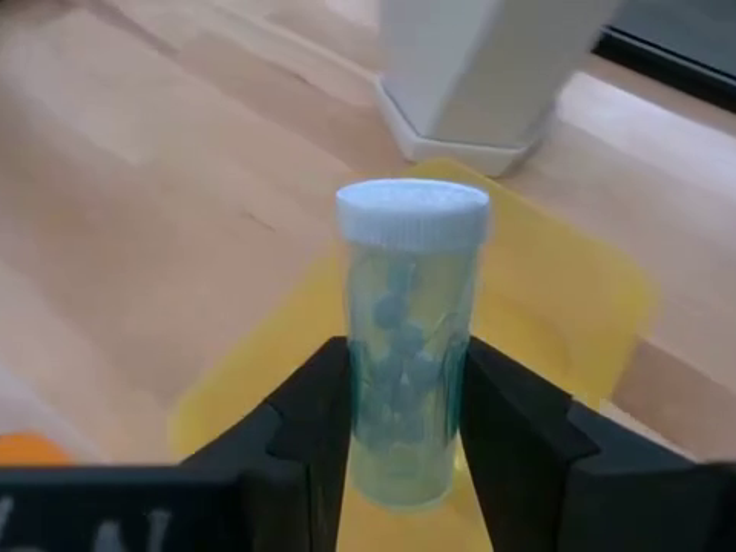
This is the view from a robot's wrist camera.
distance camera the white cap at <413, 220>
87 millimeters
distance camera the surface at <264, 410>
71 millimeters
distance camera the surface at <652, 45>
414 millimeters
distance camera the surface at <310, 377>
82 millimeters
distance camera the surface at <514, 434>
71 millimeters
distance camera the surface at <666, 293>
298 millimeters
